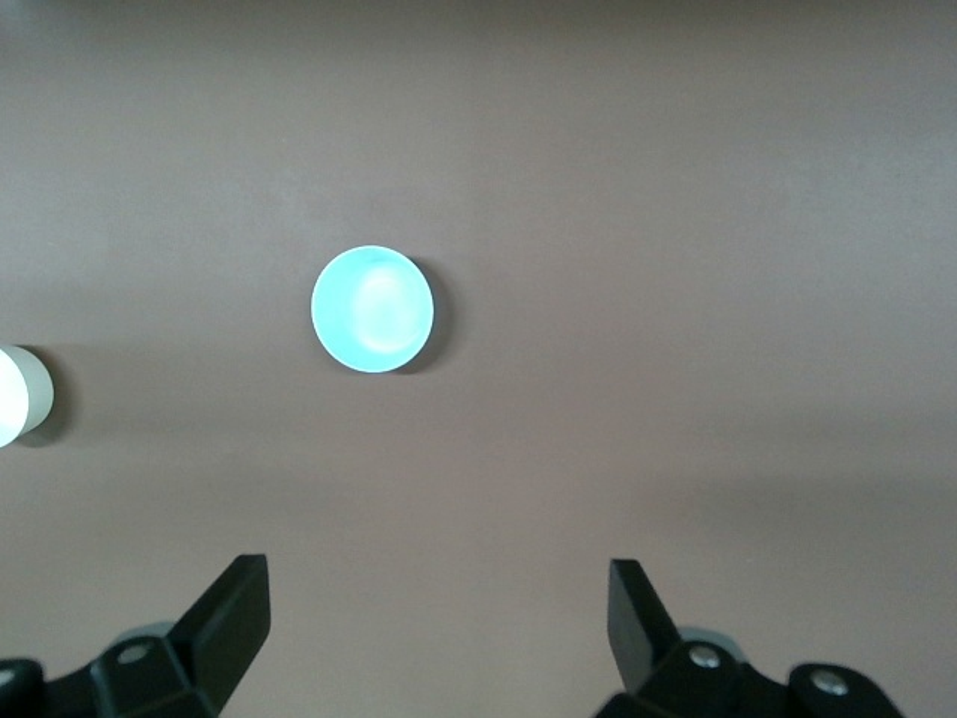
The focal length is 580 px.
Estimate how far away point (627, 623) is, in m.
0.129
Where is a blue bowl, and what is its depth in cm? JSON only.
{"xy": [374, 310], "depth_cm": 59.1}
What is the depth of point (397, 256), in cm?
55.8
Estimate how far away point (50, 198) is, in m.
0.628
